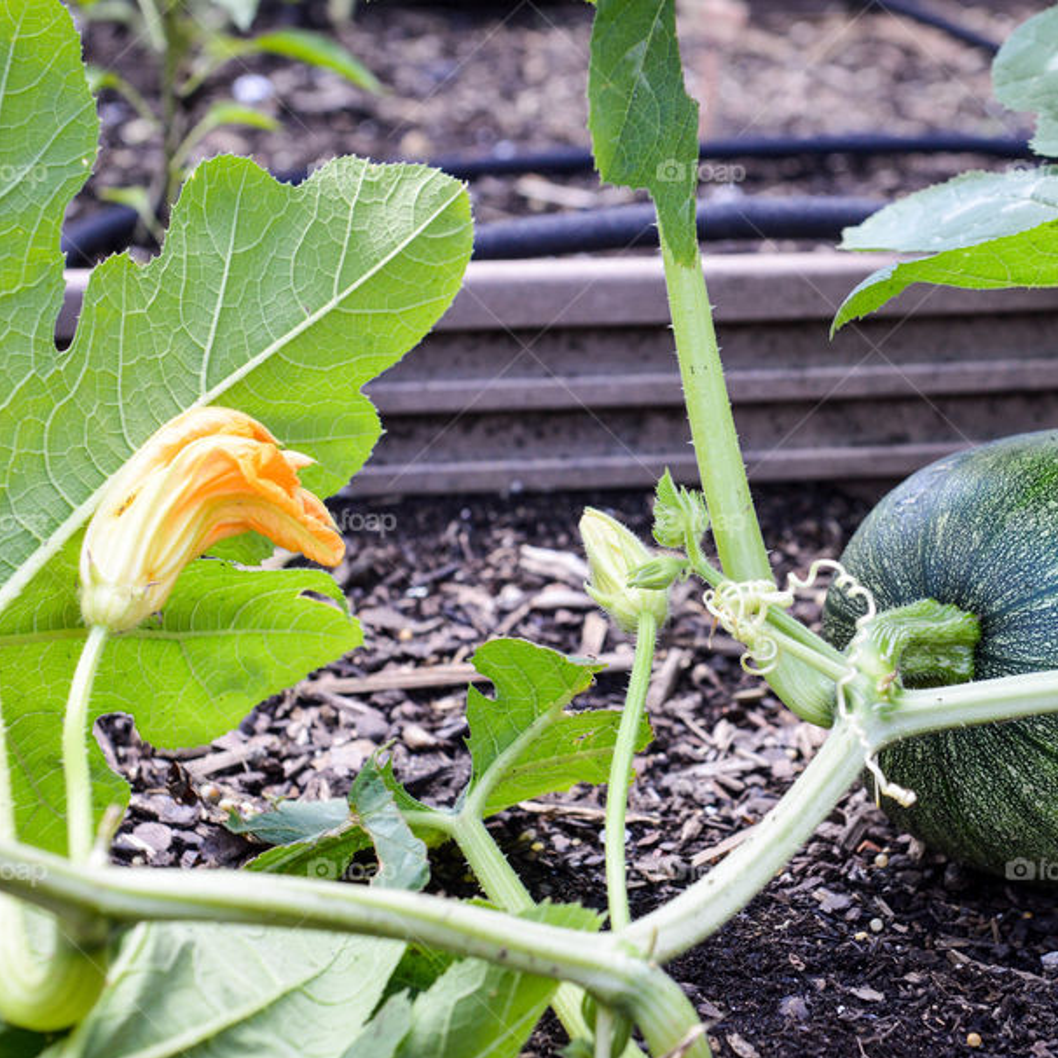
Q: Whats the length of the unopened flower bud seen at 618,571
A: approx. 1.8 inches
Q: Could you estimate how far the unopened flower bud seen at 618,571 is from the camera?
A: approx. 31.4 inches
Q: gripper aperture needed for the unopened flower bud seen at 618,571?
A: approx. 1.0 inches
